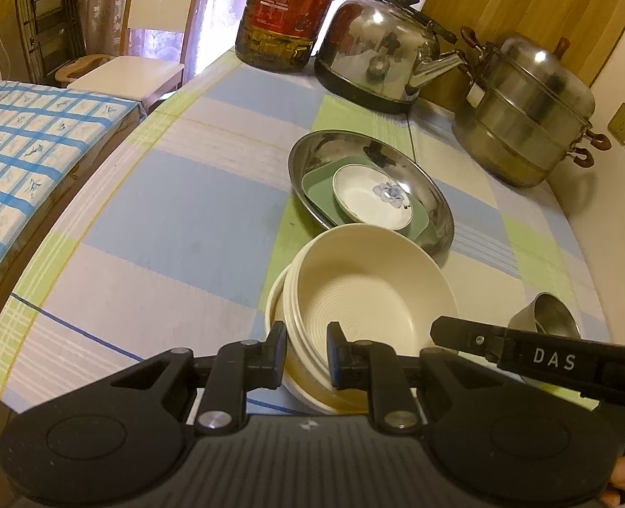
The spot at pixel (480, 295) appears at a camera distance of 34.8 cm.
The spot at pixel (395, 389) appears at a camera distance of 7.4 cm.
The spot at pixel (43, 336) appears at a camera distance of 17.5 cm.
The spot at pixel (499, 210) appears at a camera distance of 48.4 cm.
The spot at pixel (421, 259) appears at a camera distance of 20.6 cm.
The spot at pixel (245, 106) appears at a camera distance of 43.2 cm.
